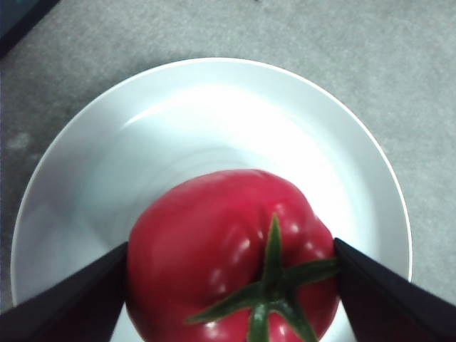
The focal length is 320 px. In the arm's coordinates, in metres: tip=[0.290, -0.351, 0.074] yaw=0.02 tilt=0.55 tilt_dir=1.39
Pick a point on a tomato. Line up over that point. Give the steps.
Tomato: pixel (200, 242)
Spot straight below the gripper: (236, 249)
Error right in the image ≈ -0.014 m
Error up in the image ≈ 0.003 m
Image right, in the arm's axes = (cos(yaw), sin(yaw)) = (cos(0.02), sin(0.02)) = (1.000, 0.020)
Image up, in the arm's axes = (-sin(yaw), cos(yaw)) = (-0.020, 1.000)
Move = error right × image right + error up × image up = -0.014 × (1.000, 0.020) + 0.003 × (-0.020, 1.000) = (-0.014, 0.003) m
New position = tip + move = (0.290, -0.351) + (-0.014, 0.003) = (0.276, -0.348) m
Distance to move = √((-0.014)² + 0.003²) = 0.014 m
Lined up before the move (within 0.02 m)? 0.014 < 0.02, so yes
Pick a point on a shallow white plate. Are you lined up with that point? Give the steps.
Shallow white plate: pixel (182, 120)
Spot straight below the gripper: (236, 249)
Error right in the image ≈ -0.023 m
Error up in the image ≈ 0.063 m
Image right, in the arm's axes = (cos(yaw), sin(yaw)) = (cos(0.02), sin(0.02)) = (1.000, 0.020)
Image up, in the arm's axes = (-sin(yaw), cos(yaw)) = (-0.020, 1.000)
Move = error right × image right + error up × image up = -0.023 × (1.000, 0.020) + 0.063 × (-0.020, 1.000) = (-0.024, 0.063) m
New position = tip + move = (0.290, -0.351) + (-0.024, 0.063) = (0.266, -0.288) m
Distance to move = √((-0.024)² + 0.063²) = 0.067 m
Lined up (within 0.02 m)? 0.067 ≥ 0.02, so no
